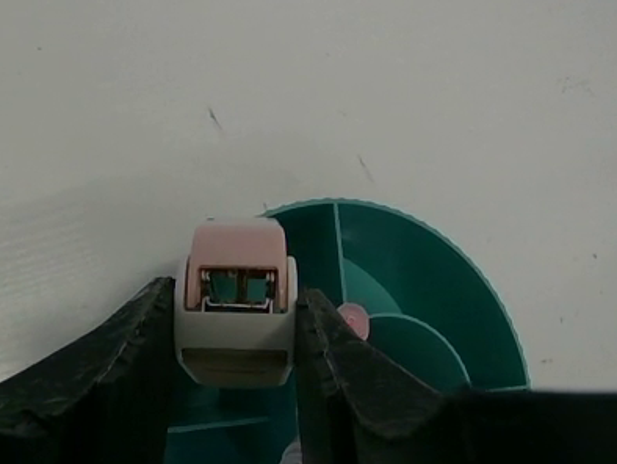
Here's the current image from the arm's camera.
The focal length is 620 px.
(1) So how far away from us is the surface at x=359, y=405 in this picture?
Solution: Close to 77 millimeters.
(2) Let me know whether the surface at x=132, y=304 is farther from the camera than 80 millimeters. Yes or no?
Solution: yes
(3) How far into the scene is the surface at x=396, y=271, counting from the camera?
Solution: About 271 millimeters.
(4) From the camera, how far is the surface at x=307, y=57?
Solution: About 349 millimeters from the camera.
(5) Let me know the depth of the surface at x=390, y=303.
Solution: Approximately 287 millimeters.
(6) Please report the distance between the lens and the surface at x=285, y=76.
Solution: That's 341 millimeters.
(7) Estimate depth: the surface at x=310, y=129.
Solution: 340 millimeters, roughly.
